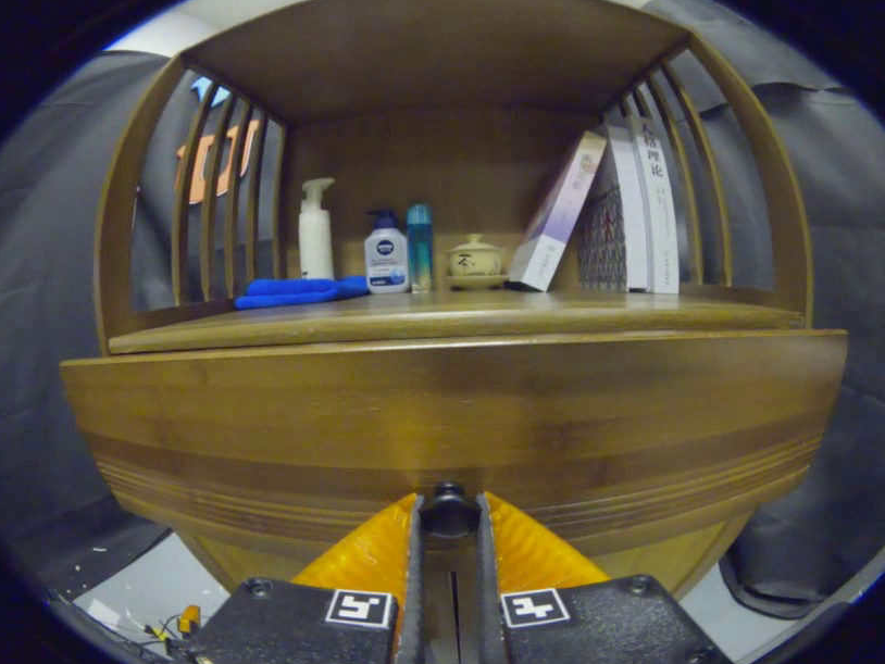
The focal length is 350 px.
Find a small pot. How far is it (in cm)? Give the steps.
Pixel: (477, 258)
Opposite edges: (448, 255), (501, 255)
Apparent size = 501 - 448 = 53 px
Real size ≈ 6.7 cm
Distance from the camera = focal length × real size / apparent size = 350 × 6.7 / 53 = 44.2 cm
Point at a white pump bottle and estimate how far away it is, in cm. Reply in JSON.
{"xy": [313, 225], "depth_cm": 40.5}
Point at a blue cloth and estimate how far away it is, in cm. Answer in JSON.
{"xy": [270, 292], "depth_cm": 36.5}
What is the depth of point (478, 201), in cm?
46.6
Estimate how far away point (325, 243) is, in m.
0.42
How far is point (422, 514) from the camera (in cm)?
12.7
